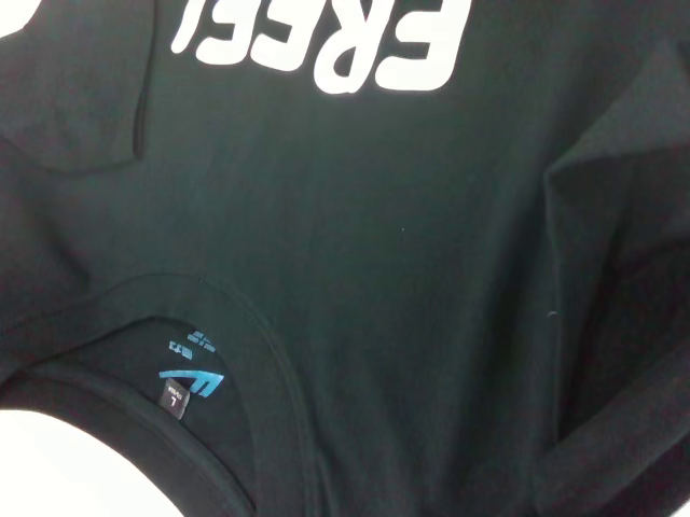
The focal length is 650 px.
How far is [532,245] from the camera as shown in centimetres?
21.9

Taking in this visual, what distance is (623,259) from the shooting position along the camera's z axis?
203 millimetres

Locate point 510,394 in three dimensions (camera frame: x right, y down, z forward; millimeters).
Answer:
(52, 44, 213)

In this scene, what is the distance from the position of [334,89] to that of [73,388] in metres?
0.194

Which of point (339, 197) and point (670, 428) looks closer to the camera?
point (670, 428)

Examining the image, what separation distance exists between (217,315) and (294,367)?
0.165 feet

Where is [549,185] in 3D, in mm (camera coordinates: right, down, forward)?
(66, -25, 219)

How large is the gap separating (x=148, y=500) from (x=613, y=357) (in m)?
0.201

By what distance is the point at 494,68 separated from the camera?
242 millimetres

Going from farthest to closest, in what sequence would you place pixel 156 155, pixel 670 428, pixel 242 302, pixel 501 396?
pixel 156 155 > pixel 242 302 > pixel 501 396 > pixel 670 428

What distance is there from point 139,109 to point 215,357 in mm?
151

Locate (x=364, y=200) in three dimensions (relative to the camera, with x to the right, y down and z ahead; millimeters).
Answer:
(5, -24, 260)

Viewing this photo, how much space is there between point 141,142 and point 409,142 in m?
0.162

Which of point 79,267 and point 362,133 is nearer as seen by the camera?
point 362,133

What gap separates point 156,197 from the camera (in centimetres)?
33.0

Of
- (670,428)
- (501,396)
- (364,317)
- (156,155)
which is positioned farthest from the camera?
(156,155)

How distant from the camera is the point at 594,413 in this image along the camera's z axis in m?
0.199

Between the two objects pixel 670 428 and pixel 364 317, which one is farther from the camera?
pixel 364 317

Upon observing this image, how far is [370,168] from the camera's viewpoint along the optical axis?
0.262 m

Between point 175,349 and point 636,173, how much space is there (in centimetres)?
20.6

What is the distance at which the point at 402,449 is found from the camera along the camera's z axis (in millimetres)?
229

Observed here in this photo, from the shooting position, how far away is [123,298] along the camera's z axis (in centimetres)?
32.6

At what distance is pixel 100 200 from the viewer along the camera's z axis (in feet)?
1.159
